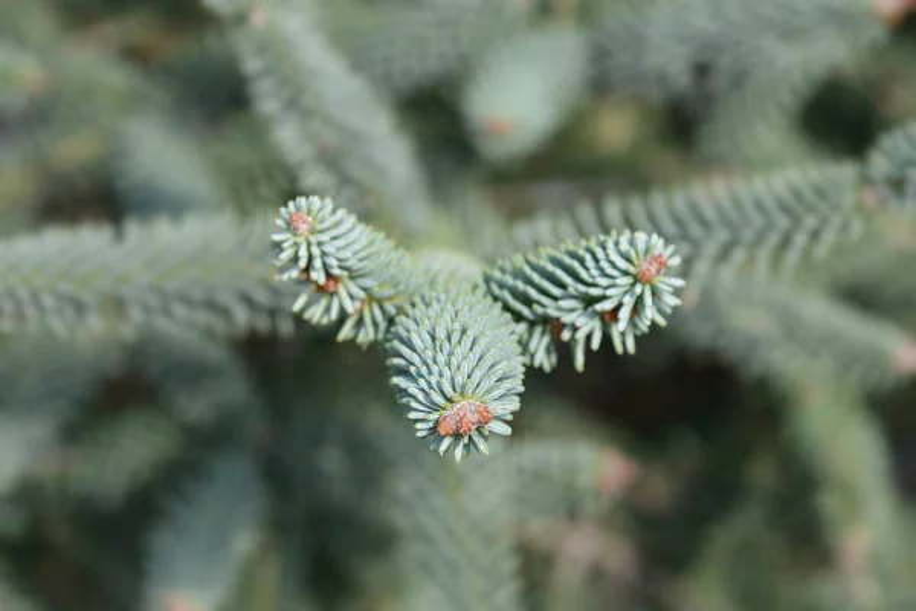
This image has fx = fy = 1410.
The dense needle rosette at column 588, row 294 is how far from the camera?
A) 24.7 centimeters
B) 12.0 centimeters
A)
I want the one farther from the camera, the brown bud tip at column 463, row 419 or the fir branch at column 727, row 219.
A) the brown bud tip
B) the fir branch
B)
